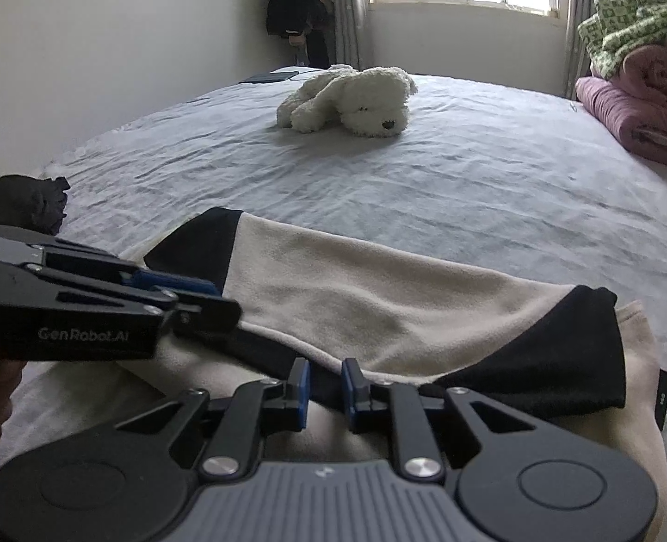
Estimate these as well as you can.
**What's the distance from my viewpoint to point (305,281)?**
22.7 cm.

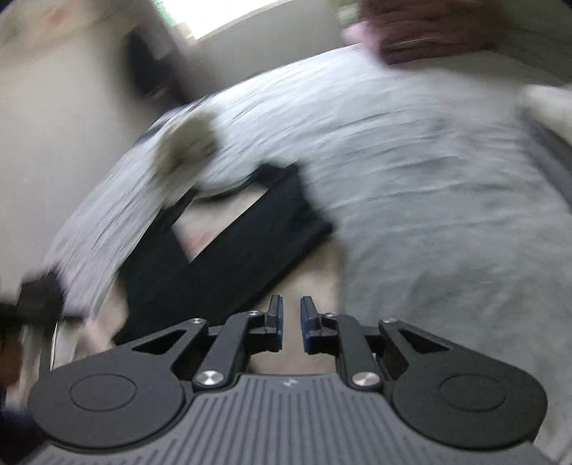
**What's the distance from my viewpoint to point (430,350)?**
6.8 cm.

